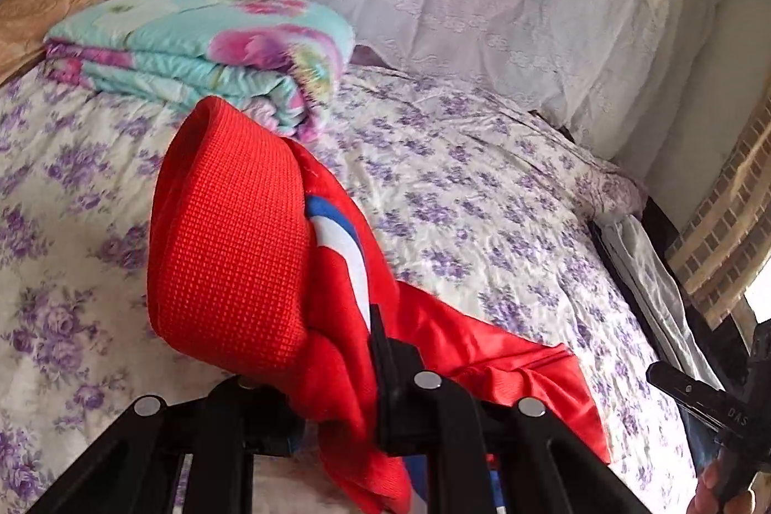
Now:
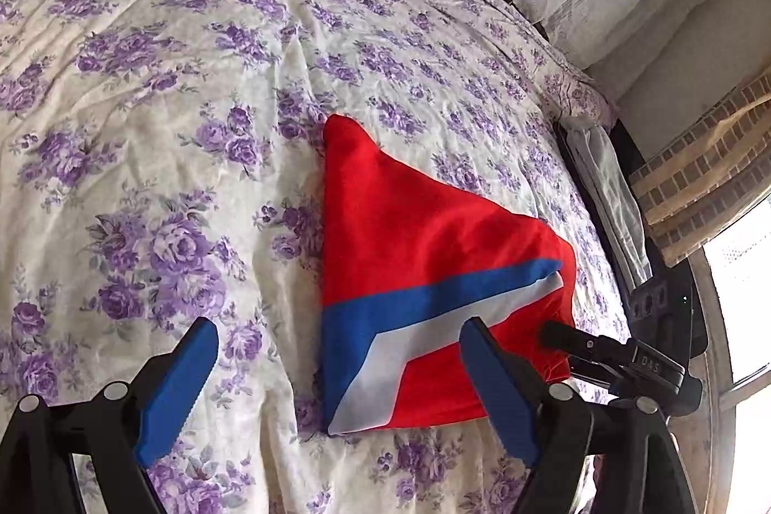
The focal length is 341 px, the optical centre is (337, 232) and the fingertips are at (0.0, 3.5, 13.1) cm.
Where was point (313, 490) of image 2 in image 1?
out of view
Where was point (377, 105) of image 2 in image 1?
[430, 256]
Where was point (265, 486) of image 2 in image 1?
out of view
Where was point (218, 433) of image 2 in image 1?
out of view
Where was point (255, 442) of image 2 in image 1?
out of view
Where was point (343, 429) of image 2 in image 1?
out of view
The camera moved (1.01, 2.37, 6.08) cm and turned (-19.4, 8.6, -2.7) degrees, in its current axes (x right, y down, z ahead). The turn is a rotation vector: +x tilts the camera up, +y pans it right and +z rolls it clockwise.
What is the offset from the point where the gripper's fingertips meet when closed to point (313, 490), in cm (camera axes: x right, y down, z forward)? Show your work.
Match in image 1: out of view, so can't triangulate
Estimated depth ~ 12.2 cm
Right of the camera ~ -1.1 cm
Down from the camera ~ 11.7 cm
Offset = (right, down, depth) - fingertips = (-1.1, 11.7, 12.2) - (0.0, 3.5, 13.1) = (-1.1, 8.2, -0.9) cm
If I closed now, would that point be between the fingertips? no
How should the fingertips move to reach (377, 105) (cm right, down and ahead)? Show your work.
Match in image 1: (430, 256)
Lens distortion: too large to triangulate
Estimated depth ~ 29.7 cm
Right of the camera ~ 3.7 cm
Down from the camera ~ -11.7 cm
Offset = (right, down, depth) - fingertips = (3.7, -11.7, 29.7) - (0.0, 3.5, 13.1) = (3.7, -15.2, 16.6) cm
If I closed now, would that point be between the fingertips? no
